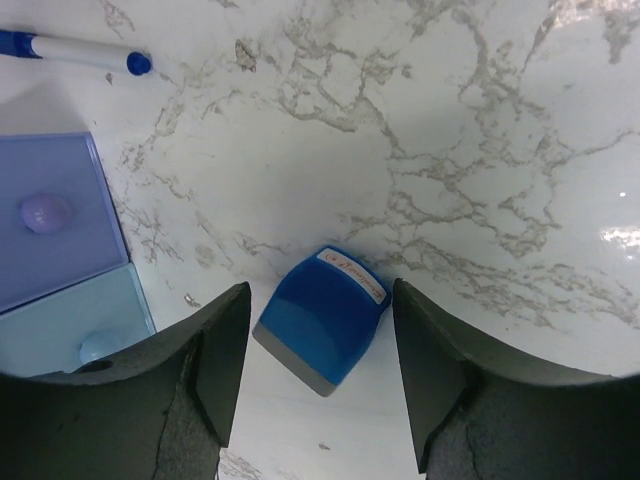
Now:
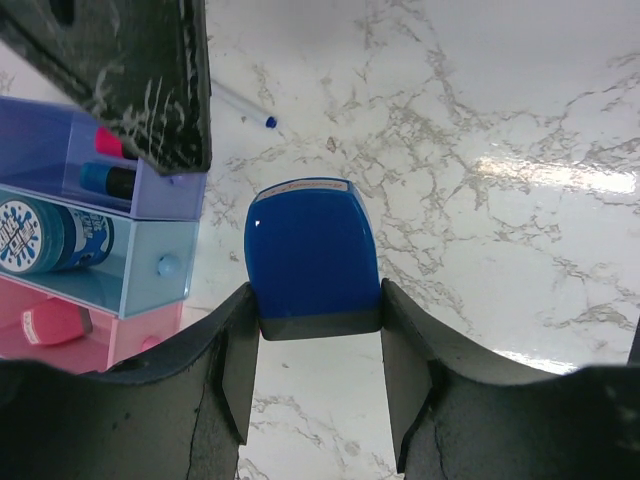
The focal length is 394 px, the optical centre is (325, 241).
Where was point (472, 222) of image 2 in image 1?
[611, 98]
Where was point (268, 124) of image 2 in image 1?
[136, 68]
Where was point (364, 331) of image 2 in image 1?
moved
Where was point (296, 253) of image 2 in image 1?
moved
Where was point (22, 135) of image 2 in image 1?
out of view
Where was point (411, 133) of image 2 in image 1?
out of view
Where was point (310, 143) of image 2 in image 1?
[212, 71]
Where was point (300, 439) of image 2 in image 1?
out of view
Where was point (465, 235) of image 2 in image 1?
[599, 138]
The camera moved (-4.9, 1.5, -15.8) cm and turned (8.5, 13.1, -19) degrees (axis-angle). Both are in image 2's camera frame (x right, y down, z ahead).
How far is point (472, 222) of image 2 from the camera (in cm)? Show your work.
Same point in image 1: (611, 98)
Lens distortion: small
With the camera's turn undone = (611, 98) rotated by (-8.5, -13.1, 19) degrees = (504, 245)
Shift in x = 504 - 472 = 32 px
Pixels from centre = 504 - 325 = 179 px
Depth = (focal length * move right - pixels from centre * move ahead) / shift = (394 * (-4.9) - 179 * (-15.8)) / 32 = (-1930.6 - (-2828.2)) / 32 = 897.6 / 32 = 28.1 cm
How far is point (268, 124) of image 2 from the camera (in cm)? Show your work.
Same point in image 1: (136, 68)
Lens distortion: small
With the camera's turn undone = (136, 68) rotated by (-8.5, -13.1, 19) degrees = (95, 47)
Shift in x = 95 - 268 = -173 px
Pixels from centre = 95 - 325 = -230 px
Depth = (focal length * move right - pixels from centre * move ahead) / shift = (394 * (-4.9) - (-230) * (-15.8)) / (-173) = (-1930.6 - 3634) / (-173) = -5564.6 / (-173) = 32.2 cm
